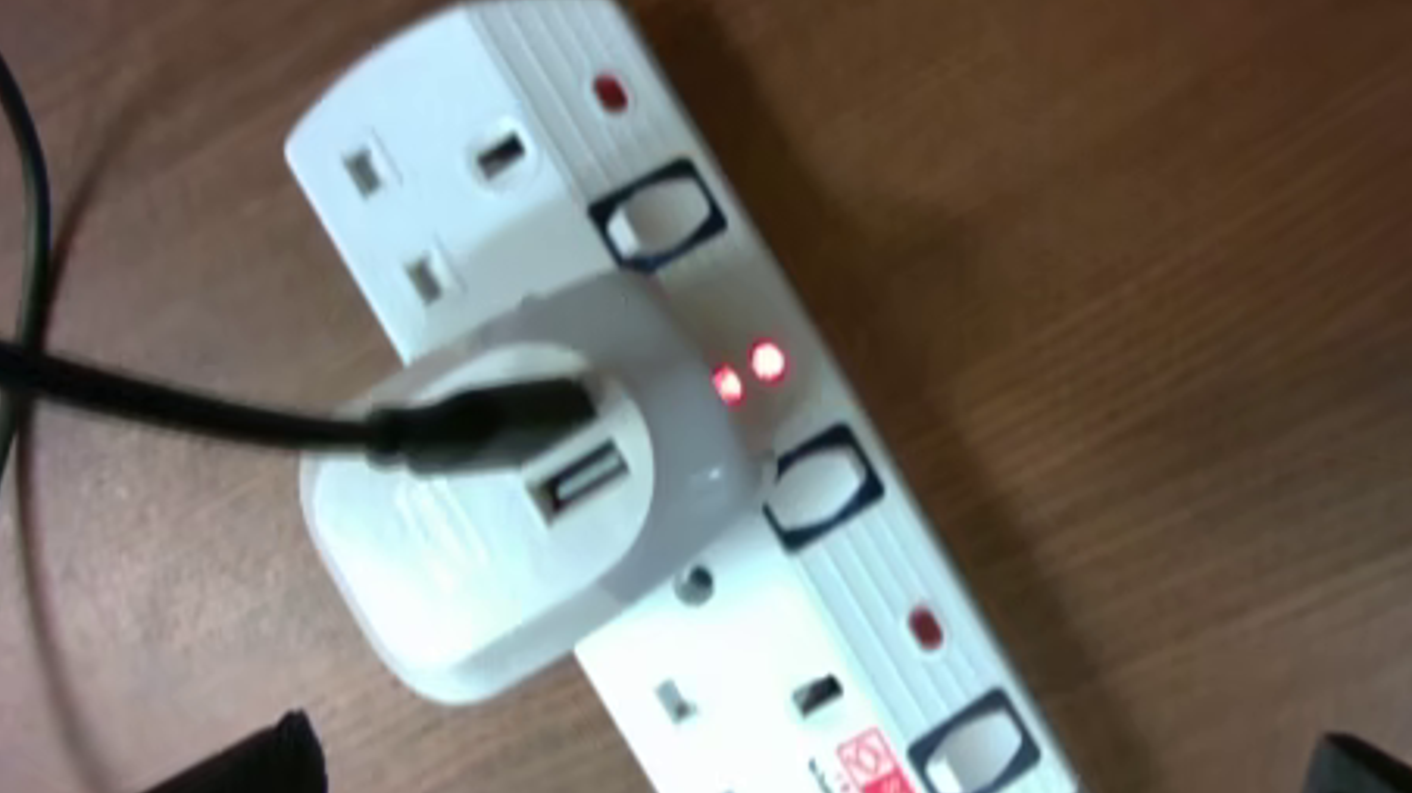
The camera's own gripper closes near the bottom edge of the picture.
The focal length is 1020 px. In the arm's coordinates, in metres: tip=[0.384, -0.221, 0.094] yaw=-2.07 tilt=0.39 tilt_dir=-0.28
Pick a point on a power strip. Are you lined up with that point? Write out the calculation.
Power strip: at (804, 679)
Where the gripper would land: (854, 592)
Offset right in the image ≈ -0.008 m
Offset up in the image ≈ -0.016 m
Image right, in the arm's axes = (cos(yaw), sin(yaw)) = (cos(-2.07), sin(-2.07)) = (-0.479, -0.878)
Image up, in the arm's axes = (-sin(yaw), cos(yaw)) = (0.878, -0.479)
Move = offset right × image right + offset up × image up = -0.008 × (-0.479, -0.878) + (-0.016) × (0.878, -0.479) = (-0.010, 0.015) m
Target = tip + move = (0.384, -0.221) + (-0.010, 0.015) = (0.374, -0.206) m
Distance to move = √((-0.010)² + 0.015²) = 0.018 m
Lined up (within 0.02 m)? 0.018 < 0.02, so yes
